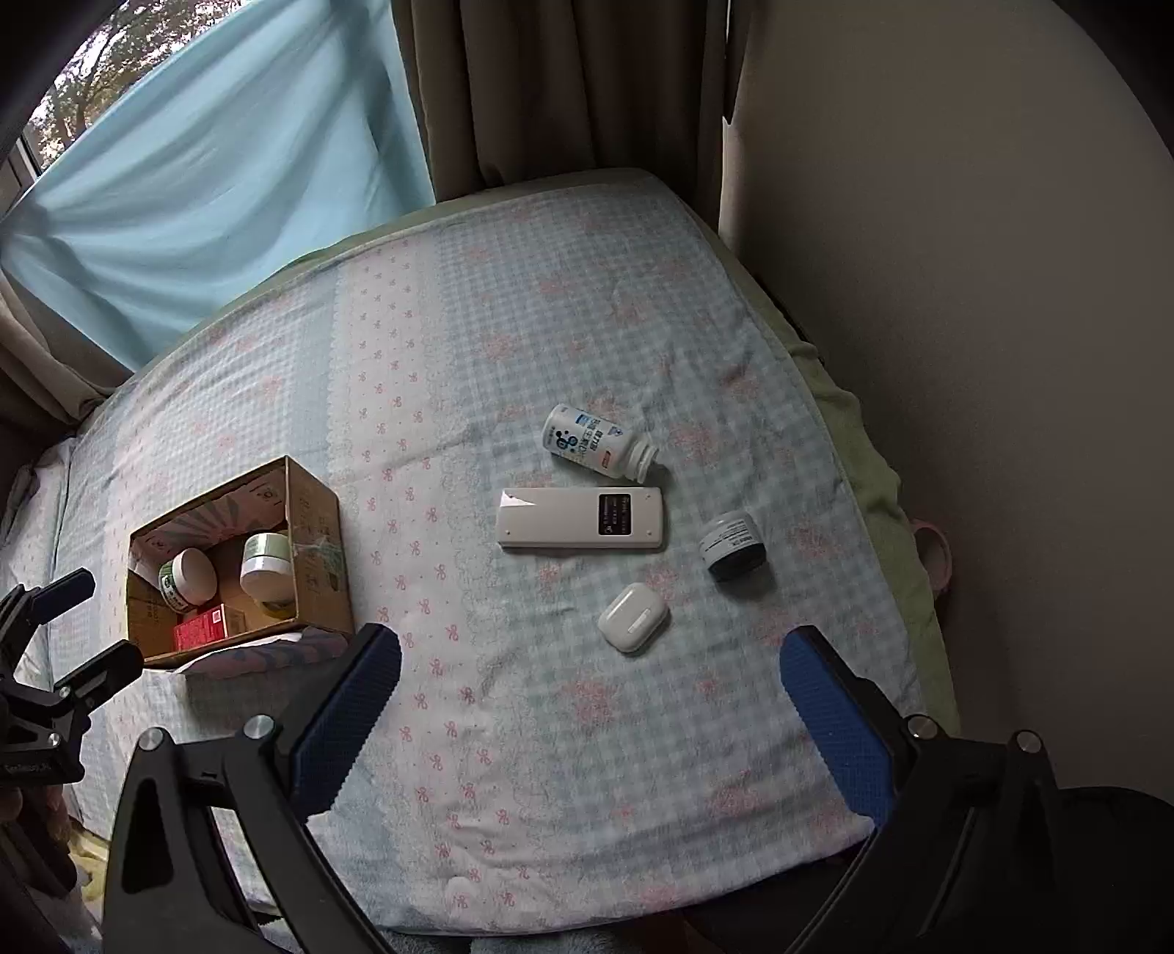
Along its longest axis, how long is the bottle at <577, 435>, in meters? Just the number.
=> 0.105
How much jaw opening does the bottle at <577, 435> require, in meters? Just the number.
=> 0.047
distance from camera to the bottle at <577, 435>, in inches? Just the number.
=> 16.3
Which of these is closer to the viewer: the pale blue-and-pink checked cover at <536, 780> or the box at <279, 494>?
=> pale blue-and-pink checked cover
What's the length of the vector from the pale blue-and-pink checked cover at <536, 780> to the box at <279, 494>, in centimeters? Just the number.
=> 38.7
